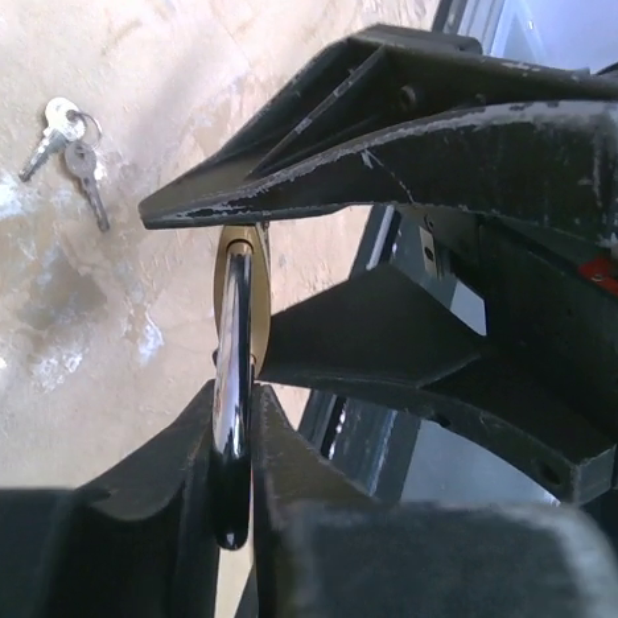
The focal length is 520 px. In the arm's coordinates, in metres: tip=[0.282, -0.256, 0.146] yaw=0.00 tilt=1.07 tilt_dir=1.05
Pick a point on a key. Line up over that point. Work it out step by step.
Key: at (81, 159)
Going straight down, the gripper lands at: (59, 359)
Offset right in the picture ~ 0.007 m
Offset up in the picture ~ 0.099 m
Picture right, in the arm's axes = (cos(yaw), sin(yaw)) = (cos(0.00), sin(0.00)) = (1.000, 0.000)
Picture up, in the arm's axes = (-sin(yaw), cos(yaw)) = (0.000, 1.000)
Move = offset right * picture right + offset up * picture up = 0.007 * (1.000, 0.000) + 0.099 * (0.000, 1.000) = (0.007, 0.099) m
New position = tip + move = (0.282, -0.256) + (0.007, 0.099) = (0.289, -0.157) m
Length of the move = sqrt(0.007**2 + 0.099**2) = 0.099 m
Already lined up (within 0.02 m)? 0.099 >= 0.02, so no
